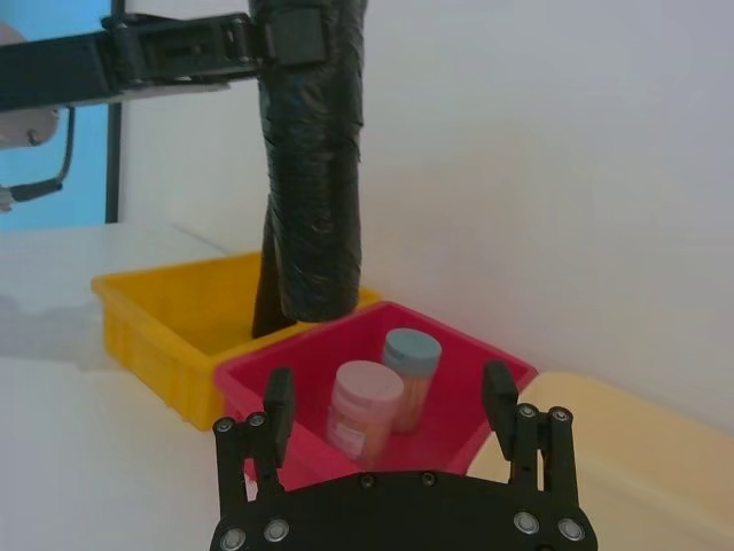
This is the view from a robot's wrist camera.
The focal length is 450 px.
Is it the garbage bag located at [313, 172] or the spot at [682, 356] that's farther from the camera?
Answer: the spot at [682, 356]
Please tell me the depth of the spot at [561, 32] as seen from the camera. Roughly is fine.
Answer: 42 centimeters
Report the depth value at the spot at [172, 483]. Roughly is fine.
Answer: 31 centimeters
